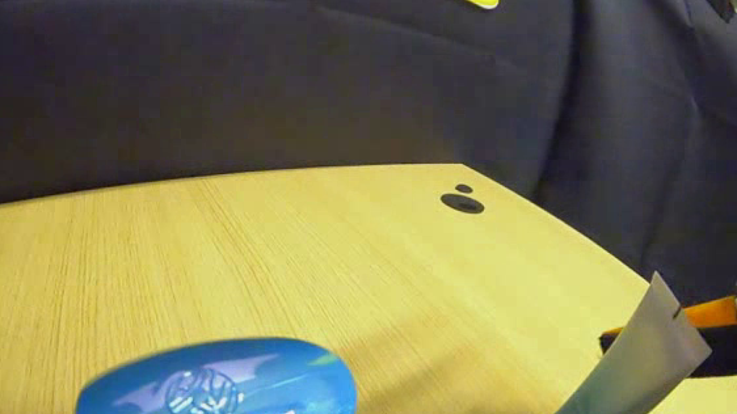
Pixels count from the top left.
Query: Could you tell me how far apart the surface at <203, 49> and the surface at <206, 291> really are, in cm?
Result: 25.9 cm
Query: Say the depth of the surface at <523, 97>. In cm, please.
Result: 65.2 cm
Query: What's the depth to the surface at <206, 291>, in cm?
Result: 26.9 cm
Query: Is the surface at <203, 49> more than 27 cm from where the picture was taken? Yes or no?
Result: Yes
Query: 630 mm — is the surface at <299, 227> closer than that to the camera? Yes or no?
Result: Yes
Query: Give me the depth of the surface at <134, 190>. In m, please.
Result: 0.387 m
